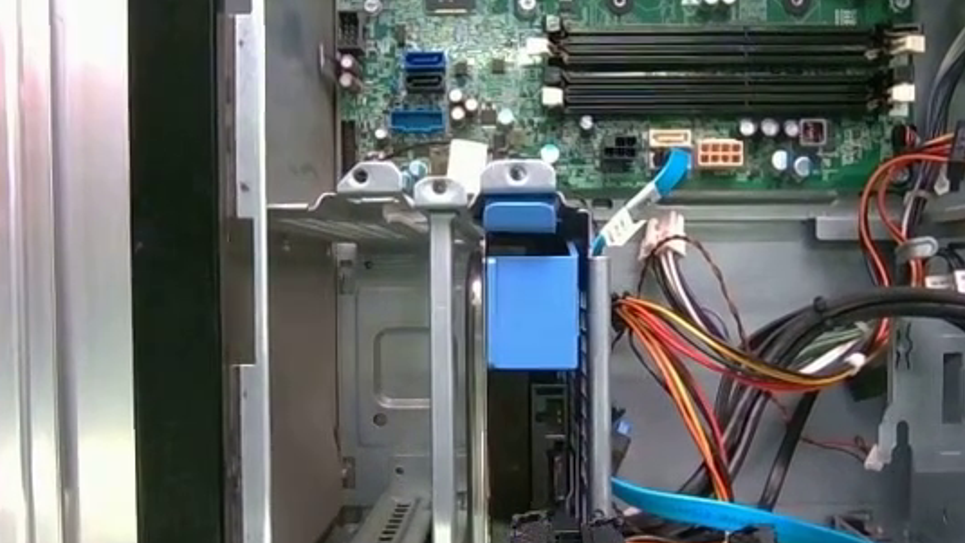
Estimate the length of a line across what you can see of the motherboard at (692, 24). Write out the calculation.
Real size ~ 23.5 cm
Edge pixels: (340, 24), (911, 24)
Apparent size = 911 - 340 = 571 px
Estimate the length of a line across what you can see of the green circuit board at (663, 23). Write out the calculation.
Real size ~ 23.5 cm
Edge pixels: (356, 23), (909, 23)
Apparent size = 909 - 356 = 553 px
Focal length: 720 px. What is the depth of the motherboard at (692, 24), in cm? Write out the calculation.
Distance from the camera = focal length * real size / apparent size = 720 * 23.5 / 571 = 29.6 cm
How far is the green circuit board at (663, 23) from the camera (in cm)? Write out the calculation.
Distance from the camera = focal length * real size / apparent size = 720 * 23.5 / 553 = 30.6 cm
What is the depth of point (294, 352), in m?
0.254
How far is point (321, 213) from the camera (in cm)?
18.5
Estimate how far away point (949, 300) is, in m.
0.234
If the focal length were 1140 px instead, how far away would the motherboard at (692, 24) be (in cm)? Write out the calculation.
Distance from the camera = focal length * real size / apparent size = 1140 * 23.5 / 571 = 46.9 cm
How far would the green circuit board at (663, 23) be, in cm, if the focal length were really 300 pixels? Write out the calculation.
Distance from the camera = focal length * real size / apparent size = 300 * 23.5 / 553 = 12.7 cm
